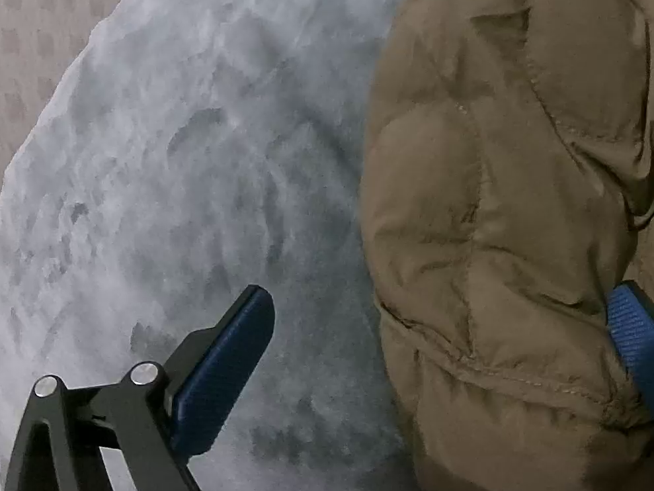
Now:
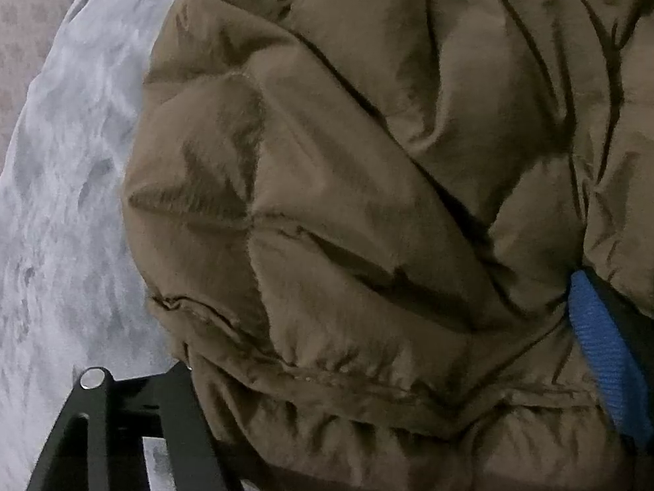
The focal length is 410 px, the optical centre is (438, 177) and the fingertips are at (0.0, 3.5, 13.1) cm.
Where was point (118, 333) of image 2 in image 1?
[221, 294]
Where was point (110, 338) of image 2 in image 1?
[208, 299]
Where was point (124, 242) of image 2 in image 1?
[241, 199]
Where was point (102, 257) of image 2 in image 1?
[204, 209]
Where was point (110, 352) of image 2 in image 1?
[205, 315]
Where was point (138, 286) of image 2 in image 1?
[260, 248]
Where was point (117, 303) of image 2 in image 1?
[224, 261]
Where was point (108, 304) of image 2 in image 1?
[207, 261]
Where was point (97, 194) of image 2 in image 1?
[200, 143]
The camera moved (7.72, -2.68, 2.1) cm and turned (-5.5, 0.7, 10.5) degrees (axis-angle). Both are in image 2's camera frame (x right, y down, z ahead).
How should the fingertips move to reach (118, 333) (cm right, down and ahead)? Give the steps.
In image 1: (221, 294)
Lens distortion: too large to triangulate
Estimated depth ~ 16.3 cm
Right of the camera ~ -17.9 cm
Down from the camera ~ 8.7 cm
From the fingertips = (right, down, depth) - fingertips = (-17.9, 8.7, 16.3) - (0.0, 3.5, 13.1) = (-17.9, 5.2, 3.2) cm
Between the fingers? no
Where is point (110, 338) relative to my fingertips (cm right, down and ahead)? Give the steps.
In image 1: (208, 299)
Lens distortion: too large to triangulate
Estimated depth ~ 16.2 cm
Right of the camera ~ -18.6 cm
Down from the camera ~ 9.1 cm
From the fingertips = (right, down, depth) - fingertips = (-18.6, 9.1, 16.2) - (0.0, 3.5, 13.1) = (-18.6, 5.6, 3.1) cm
Between the fingers? no
